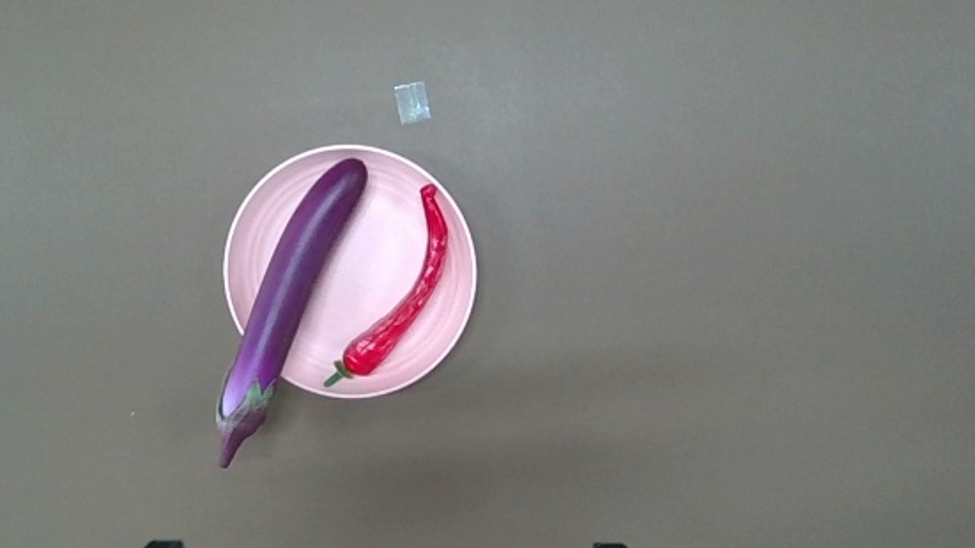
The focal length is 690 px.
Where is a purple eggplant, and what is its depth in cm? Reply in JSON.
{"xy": [315, 225], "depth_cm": 51.3}
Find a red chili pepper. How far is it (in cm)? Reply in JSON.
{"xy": [367, 352], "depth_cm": 53.8}
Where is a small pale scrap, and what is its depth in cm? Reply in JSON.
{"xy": [414, 110], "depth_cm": 54.3}
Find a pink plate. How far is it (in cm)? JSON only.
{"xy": [370, 273], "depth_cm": 55.1}
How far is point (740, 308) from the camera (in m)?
0.548
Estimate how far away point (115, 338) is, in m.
0.572
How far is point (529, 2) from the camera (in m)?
0.531
